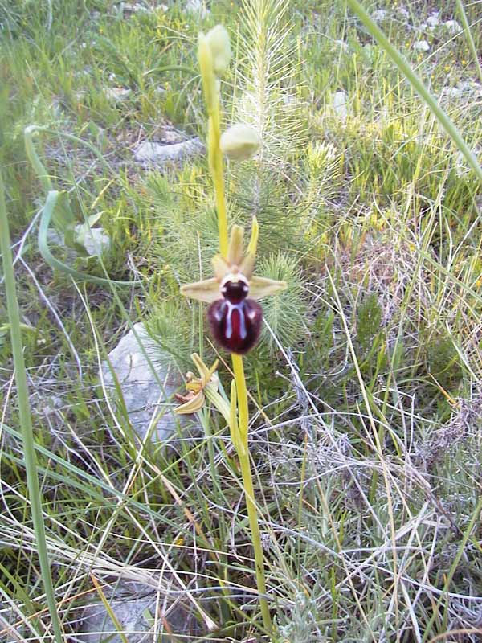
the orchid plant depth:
29.8 cm
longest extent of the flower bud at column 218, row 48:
1.5 cm
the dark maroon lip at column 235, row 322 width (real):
1.7 cm
